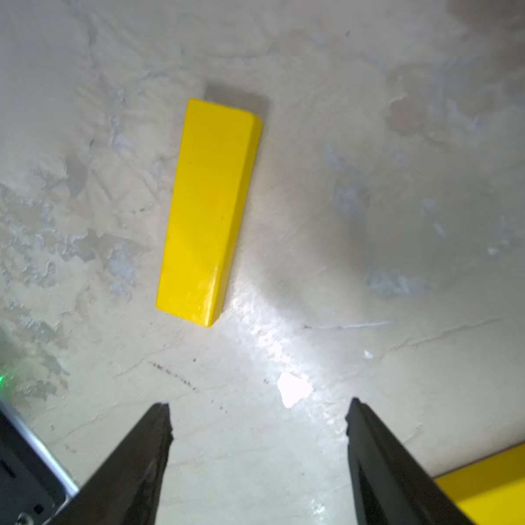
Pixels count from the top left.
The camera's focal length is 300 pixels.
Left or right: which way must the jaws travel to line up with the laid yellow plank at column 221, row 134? left
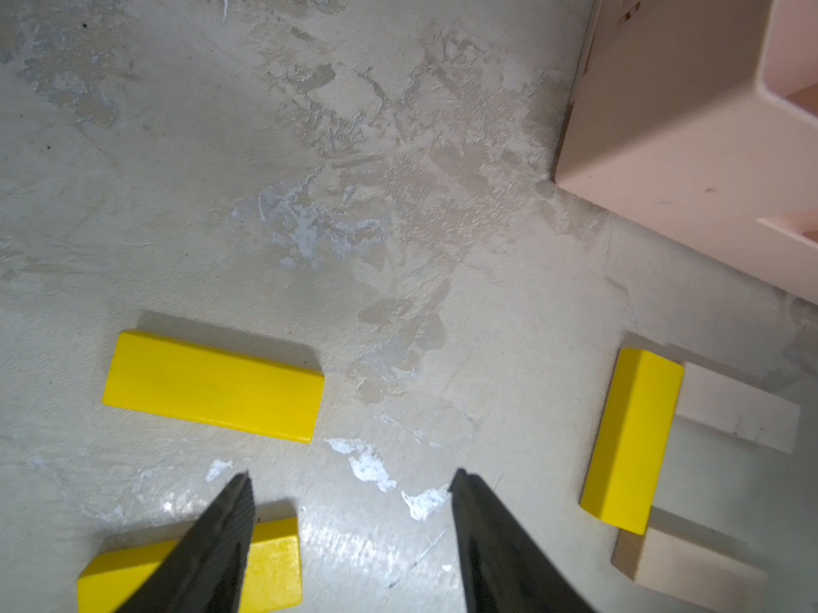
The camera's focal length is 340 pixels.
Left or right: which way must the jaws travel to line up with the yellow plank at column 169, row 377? left
